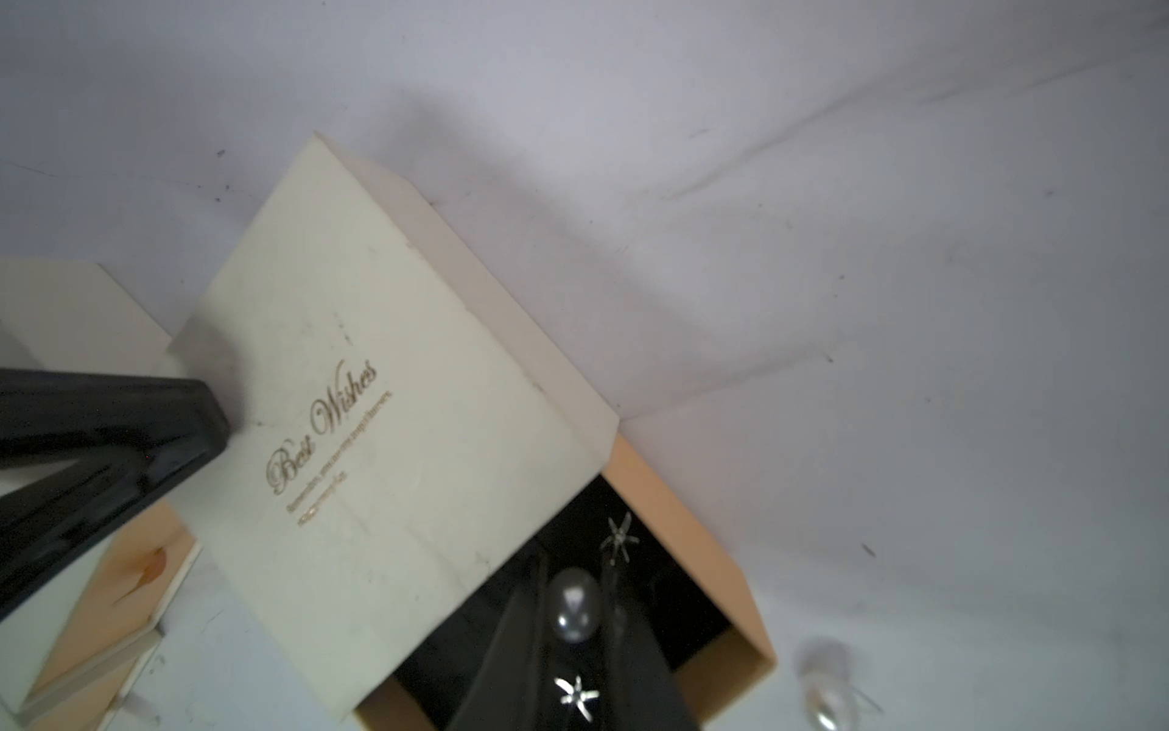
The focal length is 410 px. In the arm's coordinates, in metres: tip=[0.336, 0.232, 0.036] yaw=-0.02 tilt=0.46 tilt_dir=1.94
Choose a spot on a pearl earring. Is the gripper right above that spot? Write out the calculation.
Pearl earring: pixel (574, 608)
Where the gripper would land: (575, 587)
Gap right in the image: about 0.001 m
Gap up in the image: about 0.000 m
Image right, in the arm's axes = (cos(yaw), sin(yaw)) = (cos(-0.02), sin(-0.02)) = (1.000, -0.020)
Image up, in the arm's axes = (-sin(yaw), cos(yaw)) = (0.020, 1.000)
Move = gap right * image right + gap up * image up = 0.001 * (1.000, -0.020) + 0.000 * (0.020, 1.000) = (0.001, 0.000) m
Goal = tip + move = (0.336, 0.232) + (0.001, 0.000) = (0.337, 0.232) m
Length of the move = sqrt(0.001^2 + 0.000^2) = 0.001 m
Lined up (within 0.02 m)? 0.001 < 0.02, so yes
